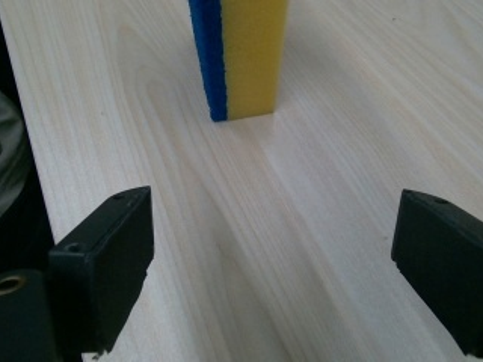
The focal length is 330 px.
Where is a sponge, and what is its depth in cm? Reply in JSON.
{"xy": [237, 26], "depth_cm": 13.1}
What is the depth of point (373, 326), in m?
0.133
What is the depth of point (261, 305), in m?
0.137
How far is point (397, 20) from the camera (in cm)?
20.4
